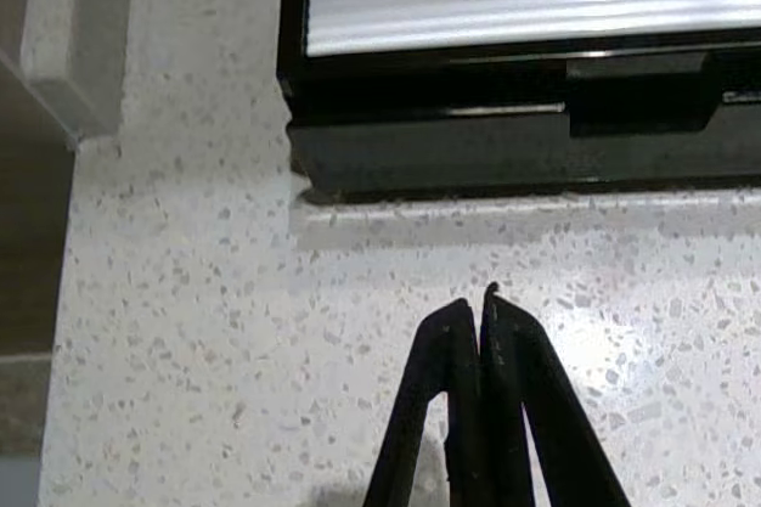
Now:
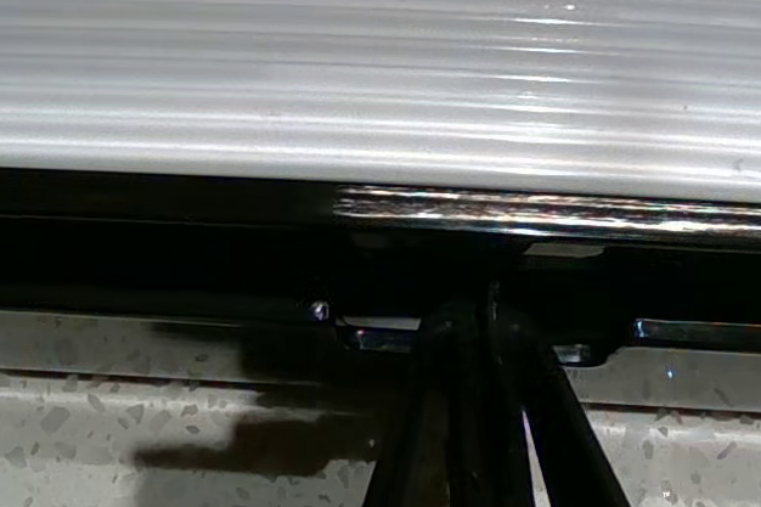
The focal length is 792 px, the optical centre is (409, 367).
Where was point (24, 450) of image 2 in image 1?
[362, 244]
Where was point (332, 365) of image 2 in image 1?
[553, 155]
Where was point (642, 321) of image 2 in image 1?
[727, 93]
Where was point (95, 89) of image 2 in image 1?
[440, 10]
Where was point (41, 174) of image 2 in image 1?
[426, 49]
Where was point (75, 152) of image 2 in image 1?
[438, 39]
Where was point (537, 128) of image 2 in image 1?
[663, 3]
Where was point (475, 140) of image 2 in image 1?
[633, 12]
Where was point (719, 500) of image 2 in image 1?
out of view
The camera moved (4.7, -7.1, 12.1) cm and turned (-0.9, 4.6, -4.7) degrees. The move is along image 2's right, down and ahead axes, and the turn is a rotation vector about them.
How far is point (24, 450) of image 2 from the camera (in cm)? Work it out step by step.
Match in image 1: (362, 244)
Lens distortion: small
Corrected for the turn = (362, 244) rotated by (0.9, -4.6, 4.7) degrees = (309, 224)
Shift in x = 309 - 24 = 285 px
Pixels from centre = 309 - 409 = -100 px
Depth = (focal length * move right - pixels from centre * move ahead) / shift = (792 * 4.7 - (-100) * 12.1) / 285 = (3722.4 - (-1210)) / 285 = 4932.4 / 285 = 17.3 cm
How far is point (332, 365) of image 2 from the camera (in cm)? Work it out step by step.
Match in image 1: (553, 155)
Lens distortion: small
Corrected for the turn = (553, 155) rotated by (0.9, -4.6, 4.7) degrees = (506, 154)
Shift in y = 154 - 365 = -211 px
Pixels from centre = 154 - 367 = -213 px
Depth = (focal length * move down - pixels from centre * move ahead) / shift = (792 * (-7.1) - (-213) * 12.1) / (-211) = (-5623.2 - (-2577.3)) / (-211) = -3045.9 / (-211) = 14.4 cm
